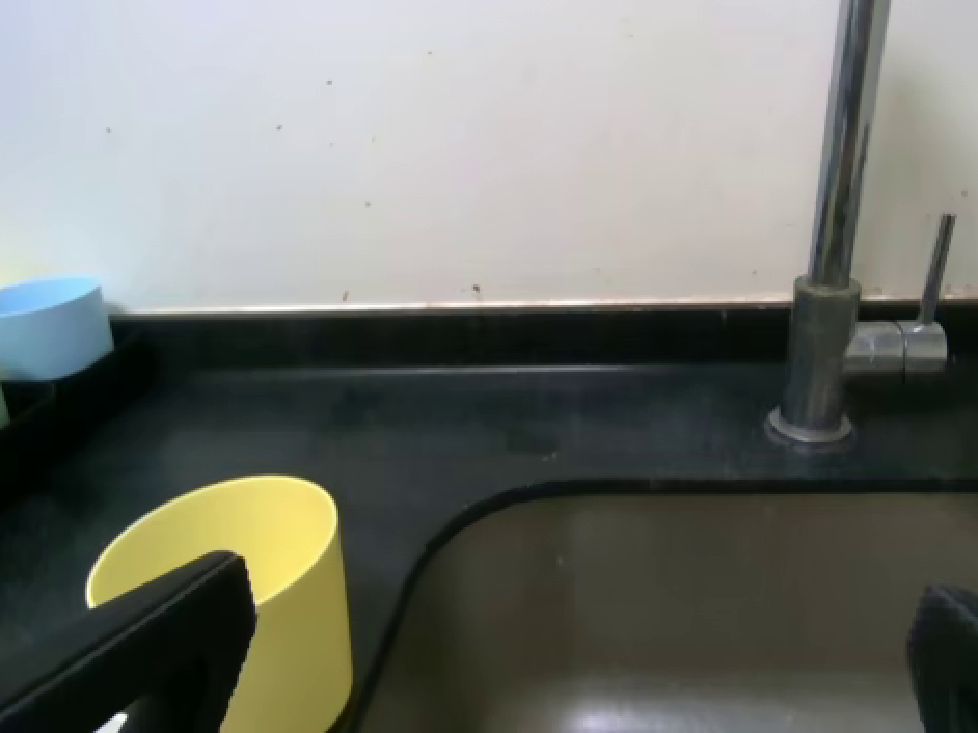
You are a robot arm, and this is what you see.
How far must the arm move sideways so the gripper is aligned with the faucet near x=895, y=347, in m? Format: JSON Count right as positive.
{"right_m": 0.171}
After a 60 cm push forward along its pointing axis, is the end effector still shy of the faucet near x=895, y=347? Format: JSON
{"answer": false}
